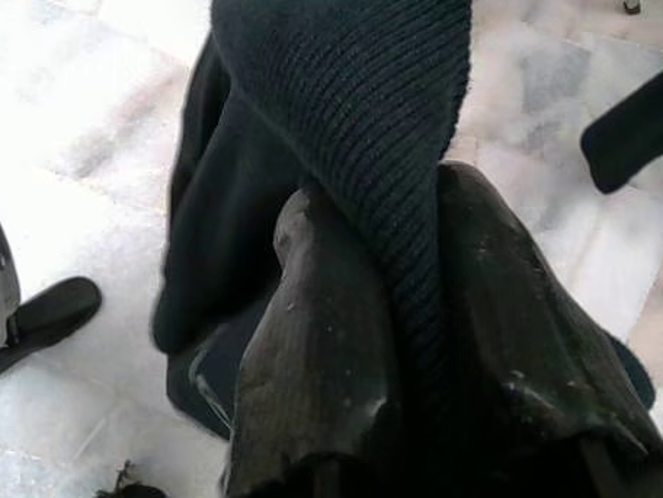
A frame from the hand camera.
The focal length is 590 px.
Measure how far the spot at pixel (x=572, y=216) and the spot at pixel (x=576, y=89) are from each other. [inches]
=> 9.6 in.
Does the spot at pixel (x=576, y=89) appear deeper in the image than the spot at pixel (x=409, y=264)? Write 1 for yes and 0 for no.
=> 1
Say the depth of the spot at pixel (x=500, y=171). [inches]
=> 37.9 in.
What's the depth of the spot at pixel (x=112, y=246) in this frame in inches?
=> 33.1 in.
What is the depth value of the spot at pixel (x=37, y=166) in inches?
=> 34.1 in.
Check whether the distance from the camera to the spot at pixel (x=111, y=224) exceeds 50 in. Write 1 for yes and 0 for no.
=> 0
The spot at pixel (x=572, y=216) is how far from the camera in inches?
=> 37.6 in.
